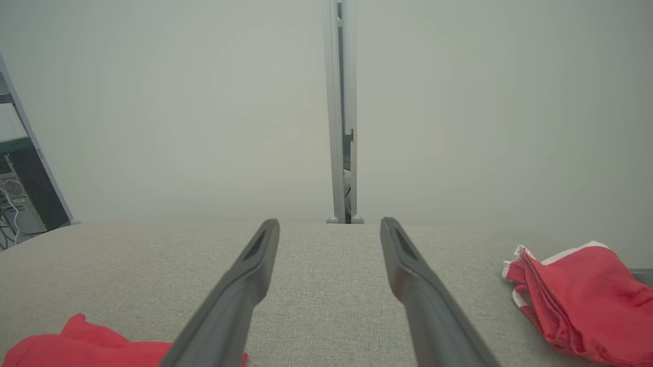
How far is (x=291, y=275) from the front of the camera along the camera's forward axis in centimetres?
33.0

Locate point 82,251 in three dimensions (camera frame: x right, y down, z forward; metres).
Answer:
(-0.437, 0.125, 0.436)

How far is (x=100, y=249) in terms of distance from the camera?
1.439ft

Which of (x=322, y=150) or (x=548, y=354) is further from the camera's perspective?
(x=322, y=150)

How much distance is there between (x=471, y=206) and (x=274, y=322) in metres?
0.648

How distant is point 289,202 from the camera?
78.5cm

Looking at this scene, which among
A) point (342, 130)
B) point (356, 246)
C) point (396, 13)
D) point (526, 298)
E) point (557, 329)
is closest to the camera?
point (557, 329)

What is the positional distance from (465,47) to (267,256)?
2.264 feet

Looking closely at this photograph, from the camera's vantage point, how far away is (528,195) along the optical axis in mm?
663

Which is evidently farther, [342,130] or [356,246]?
[342,130]

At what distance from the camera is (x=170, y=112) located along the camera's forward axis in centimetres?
72.8

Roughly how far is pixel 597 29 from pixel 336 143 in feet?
2.100

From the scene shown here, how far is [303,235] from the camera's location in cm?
44.0

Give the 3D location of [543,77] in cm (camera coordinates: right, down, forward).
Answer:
(50.6, -24.4, 56.4)

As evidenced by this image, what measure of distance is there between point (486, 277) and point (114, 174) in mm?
1051

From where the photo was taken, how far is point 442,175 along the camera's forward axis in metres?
0.692

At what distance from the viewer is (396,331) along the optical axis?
0.244 metres

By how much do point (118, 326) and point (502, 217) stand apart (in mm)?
848

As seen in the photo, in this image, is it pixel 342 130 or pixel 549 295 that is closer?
pixel 549 295

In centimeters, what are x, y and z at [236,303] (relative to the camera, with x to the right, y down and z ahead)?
(-2.6, 3.5, 7.2)

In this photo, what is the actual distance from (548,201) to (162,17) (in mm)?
1134

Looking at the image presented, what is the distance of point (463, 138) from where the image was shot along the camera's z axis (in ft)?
2.124

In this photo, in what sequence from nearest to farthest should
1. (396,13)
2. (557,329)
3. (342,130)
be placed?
1. (557,329)
2. (396,13)
3. (342,130)
